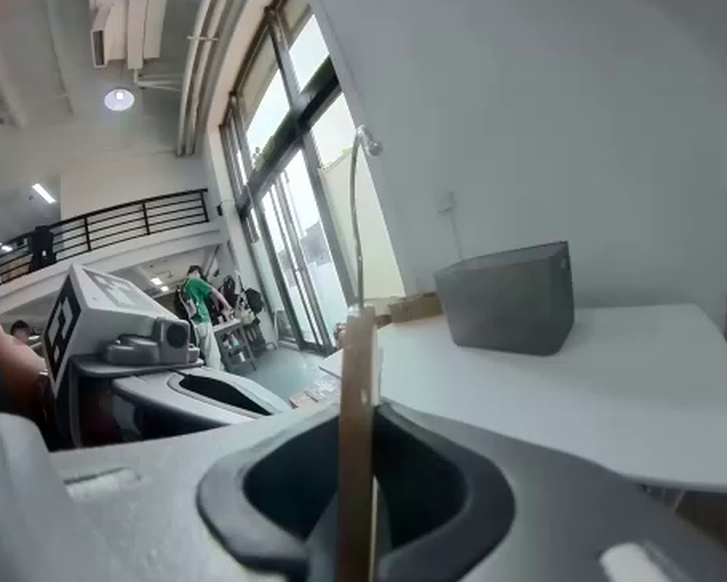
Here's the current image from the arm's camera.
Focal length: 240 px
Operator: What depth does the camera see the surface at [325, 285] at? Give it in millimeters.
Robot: Estimated at 2752 millimeters.
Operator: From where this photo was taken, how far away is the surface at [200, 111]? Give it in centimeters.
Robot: I'd say 362.1 centimeters.
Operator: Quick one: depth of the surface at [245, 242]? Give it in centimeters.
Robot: 416.3 centimeters, roughly.
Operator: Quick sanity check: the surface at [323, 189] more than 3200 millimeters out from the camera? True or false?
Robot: false
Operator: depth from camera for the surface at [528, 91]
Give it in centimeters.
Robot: The surface at [528, 91] sits about 64.5 centimeters away.
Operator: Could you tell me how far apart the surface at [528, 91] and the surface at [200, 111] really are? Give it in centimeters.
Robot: The distance is about 574.1 centimeters.
